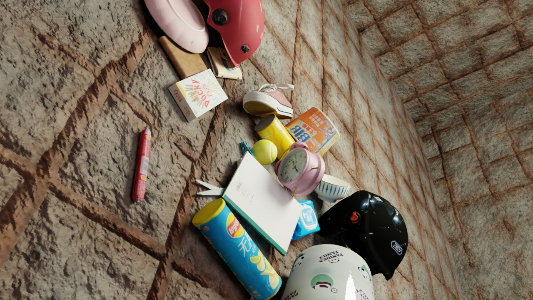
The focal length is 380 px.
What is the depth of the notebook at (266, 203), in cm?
87.5
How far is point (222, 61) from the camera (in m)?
1.00
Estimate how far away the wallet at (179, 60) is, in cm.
88.2
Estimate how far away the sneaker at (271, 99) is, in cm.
105.8
